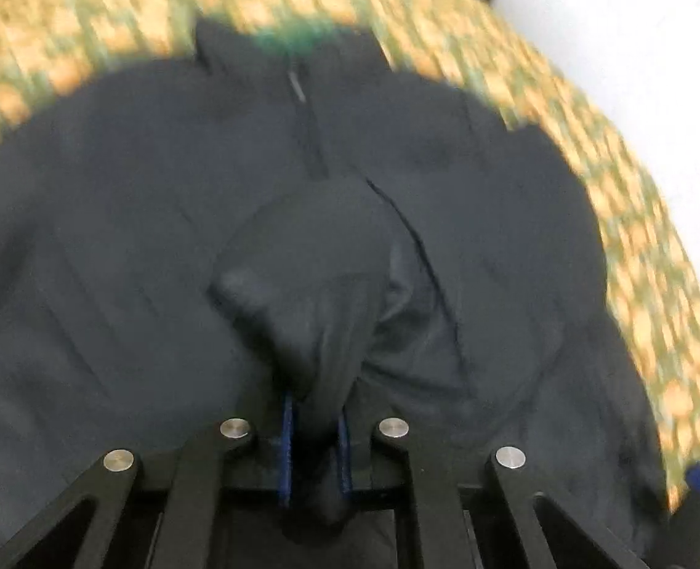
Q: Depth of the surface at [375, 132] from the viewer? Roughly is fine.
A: 13 inches.
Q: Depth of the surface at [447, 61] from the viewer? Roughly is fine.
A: 19 inches.
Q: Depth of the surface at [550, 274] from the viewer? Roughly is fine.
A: 11 inches.
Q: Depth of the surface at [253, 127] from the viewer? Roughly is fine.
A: 11 inches.
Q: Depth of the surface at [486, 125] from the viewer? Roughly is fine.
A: 15 inches.
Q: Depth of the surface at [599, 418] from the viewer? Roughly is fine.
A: 9 inches.
